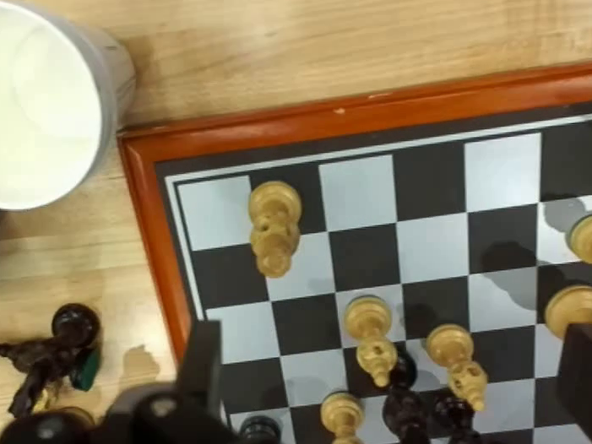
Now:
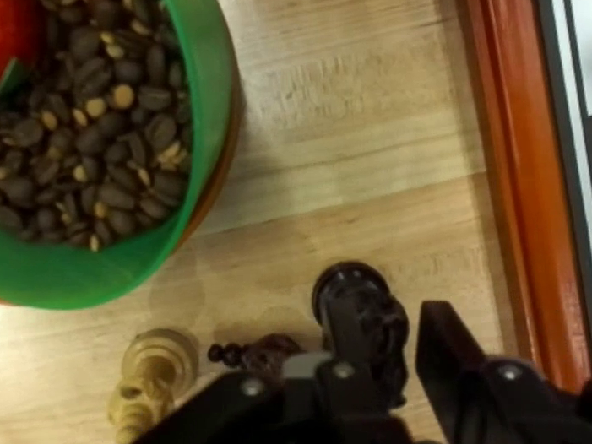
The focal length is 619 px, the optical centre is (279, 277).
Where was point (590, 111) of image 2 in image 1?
[193, 248]
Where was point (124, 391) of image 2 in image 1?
out of view
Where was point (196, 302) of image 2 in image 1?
out of view
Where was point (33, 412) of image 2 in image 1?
out of view
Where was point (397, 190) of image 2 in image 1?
[102, 267]
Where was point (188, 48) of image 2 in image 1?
out of view
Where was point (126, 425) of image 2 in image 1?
out of view
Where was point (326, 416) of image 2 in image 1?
on the gripper
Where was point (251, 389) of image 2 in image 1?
on the gripper
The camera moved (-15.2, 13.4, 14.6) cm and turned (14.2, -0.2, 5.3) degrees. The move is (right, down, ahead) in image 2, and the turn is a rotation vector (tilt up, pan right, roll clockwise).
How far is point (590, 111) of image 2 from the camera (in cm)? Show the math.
In image 1: (193, 248)
Lens distortion: small
With the camera's turn undone = (193, 248) rotated by (-14.2, 0.2, -5.3) degrees = (198, 411)
Parallax in x = 198 - 590 = -392 px
Pixels from centre = 198 - 279 = -81 px
Depth = (focal length * move right - pixels from centre * move ahead) / parallax = (619 * (-15.2) - (-81) * 14.6) / (-392) = (-9408.8 - (-1182.6)) / (-392) = -8226.2 / (-392) = 21.0 cm
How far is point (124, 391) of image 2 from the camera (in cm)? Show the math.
In image 1: out of view, so can't triangulate
Depth ~ 20.3 cm
